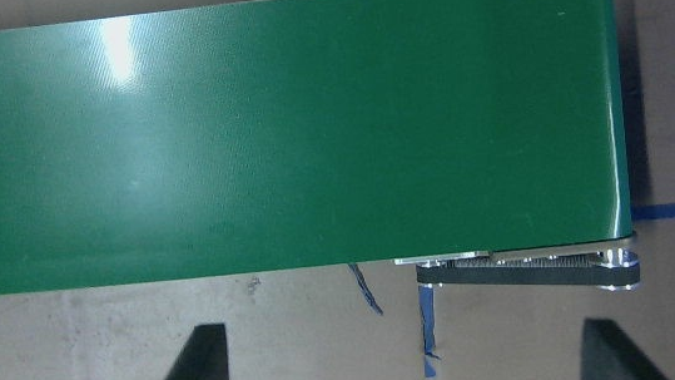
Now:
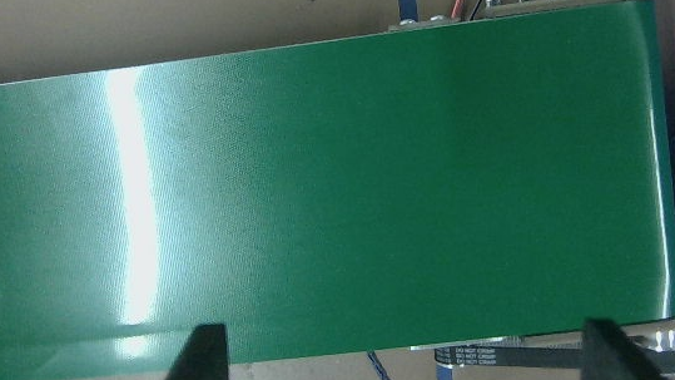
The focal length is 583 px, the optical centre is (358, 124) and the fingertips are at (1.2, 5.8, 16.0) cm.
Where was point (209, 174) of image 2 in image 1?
[212, 104]
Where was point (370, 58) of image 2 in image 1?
[364, 6]
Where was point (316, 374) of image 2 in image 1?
[311, 300]
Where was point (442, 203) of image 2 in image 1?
[424, 134]
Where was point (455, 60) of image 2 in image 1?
[439, 10]
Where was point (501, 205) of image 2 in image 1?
[476, 137]
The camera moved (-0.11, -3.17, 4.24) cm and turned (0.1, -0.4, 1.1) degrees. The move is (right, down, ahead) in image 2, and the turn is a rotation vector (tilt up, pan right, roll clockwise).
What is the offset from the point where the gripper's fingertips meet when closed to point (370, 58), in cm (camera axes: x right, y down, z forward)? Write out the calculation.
Same point in image 1: (364, 6)
Lens distortion: small
Corrected for the turn = (364, 6) rotated by (-0.1, 0.4, -1.1) degrees = (366, 7)
Disparity in y = 7 − 58 = -51 px
Pixels from centre = 7 − 124 = -117 px
Depth = (focal length × move down − pixels from centre × move ahead) ÷ disparity = (583 × (-3.17) − (-117) × 4.24) ÷ (-51) = (-1848.11 − (-496.08)) ÷ (-51) = -1352.03 ÷ (-51) = 26.5 cm
Right of the camera = (x − centre x) × depth ÷ focal length = (370 − 358) × 26.5 ÷ 583 = 0.5 cm
Down from the camera = (y − centre y) × depth ÷ focal length = (58 − 124) × 26.5 ÷ 583 = -3.0 cm
Offset = (right, down, depth) − fingertips = (0.5, -3.0, 26.5) − (1.2, 5.8, 16.0) = (-0.7, -8.8, 10.5) cm
Between the fingers? no
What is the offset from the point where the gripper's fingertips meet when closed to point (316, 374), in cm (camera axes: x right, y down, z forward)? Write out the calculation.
Same point in image 1: (311, 300)
Lens distortion: small
Corrected for the turn = (311, 300) rotated by (-0.1, 0.4, -1.1) degrees = (318, 302)
Disparity in y = 302 − 374 = -72 px
Pixels from centre = 302 − 124 = 178 px
Depth = (focal length × move down − pixels from centre × move ahead) ÷ disparity = (583 × (-3.17) − 178 × 4.24) ÷ (-72) = (-1848.11 − 754.72) ÷ (-72) = -2602.83 ÷ (-72) = 36.2 cm
Right of the camera = (x − centre x) × depth ÷ focal length = (316 − 358) × 36.2 ÷ 583 = -2.6 cm
Down from the camera = (y − centre y) × depth ÷ focal length = (374 − 124) × 36.2 ÷ 583 = 15.5 cm
Offset = (right, down, depth) − fingertips = (-2.6, 15.5, 36.2) − (1.2, 5.8, 16.0) = (-3.8, 9.7, 20.2) cm
Between the fingers? no
